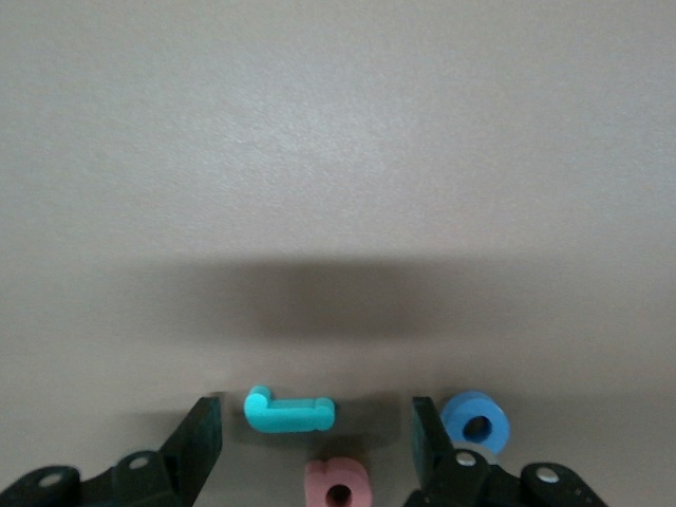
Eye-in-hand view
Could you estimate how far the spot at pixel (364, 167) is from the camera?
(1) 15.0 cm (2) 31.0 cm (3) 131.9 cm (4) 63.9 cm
(1) 15.0 cm
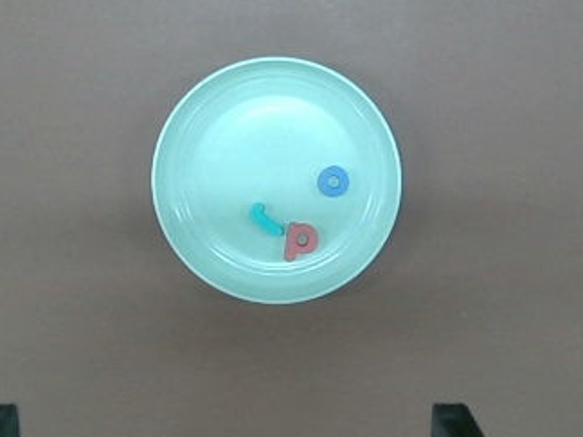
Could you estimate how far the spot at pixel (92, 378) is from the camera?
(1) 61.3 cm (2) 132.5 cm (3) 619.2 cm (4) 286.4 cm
(1) 61.3 cm
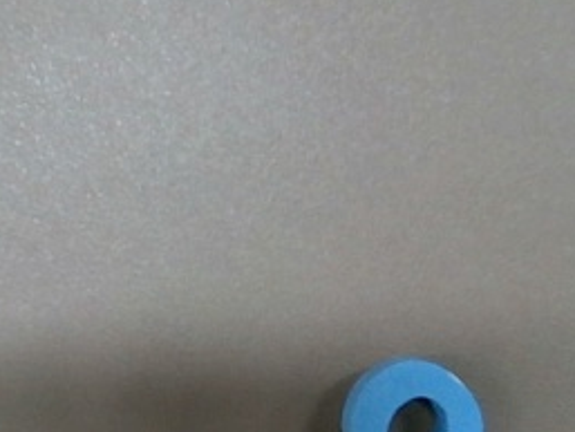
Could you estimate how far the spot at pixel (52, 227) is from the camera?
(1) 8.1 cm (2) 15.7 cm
(2) 15.7 cm
